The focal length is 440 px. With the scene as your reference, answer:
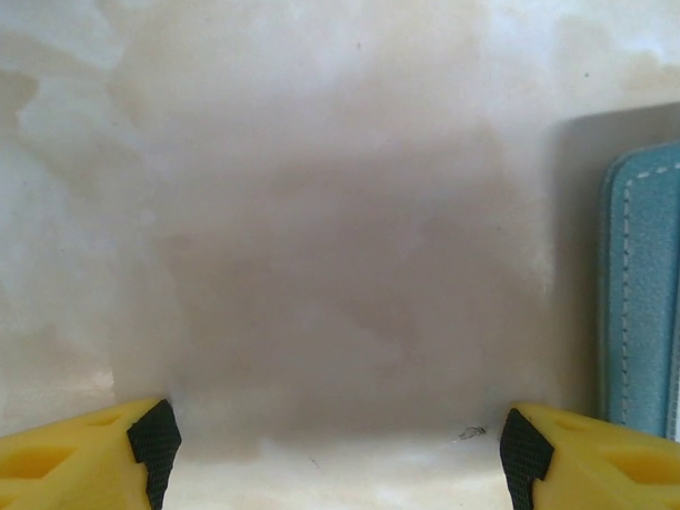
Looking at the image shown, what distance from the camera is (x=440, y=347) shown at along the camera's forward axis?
0.087 meters

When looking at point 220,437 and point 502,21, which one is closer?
point 502,21

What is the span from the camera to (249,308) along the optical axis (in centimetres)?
8.5

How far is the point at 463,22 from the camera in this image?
0.227ft

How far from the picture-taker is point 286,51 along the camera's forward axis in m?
0.071

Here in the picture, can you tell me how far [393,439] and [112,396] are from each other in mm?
61

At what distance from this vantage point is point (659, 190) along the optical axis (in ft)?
0.224

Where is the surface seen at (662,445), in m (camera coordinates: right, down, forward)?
(0.053, 0.031, 0.071)

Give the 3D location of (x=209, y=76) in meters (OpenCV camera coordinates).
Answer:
(-0.021, -0.029, 0.072)

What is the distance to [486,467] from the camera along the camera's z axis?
0.096 m

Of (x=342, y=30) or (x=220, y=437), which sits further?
(x=220, y=437)

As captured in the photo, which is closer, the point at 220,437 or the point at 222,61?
the point at 222,61

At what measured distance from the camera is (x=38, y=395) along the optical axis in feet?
0.299

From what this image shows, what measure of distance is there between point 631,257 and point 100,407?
0.350 ft

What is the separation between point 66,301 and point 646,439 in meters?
0.108

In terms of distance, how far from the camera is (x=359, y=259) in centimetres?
8.1

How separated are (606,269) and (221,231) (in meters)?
0.069

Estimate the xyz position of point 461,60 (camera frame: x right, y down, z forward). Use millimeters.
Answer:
(20, -31, 71)

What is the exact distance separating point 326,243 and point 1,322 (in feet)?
0.222

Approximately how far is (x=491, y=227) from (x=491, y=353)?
26mm

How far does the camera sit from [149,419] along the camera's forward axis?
82 mm
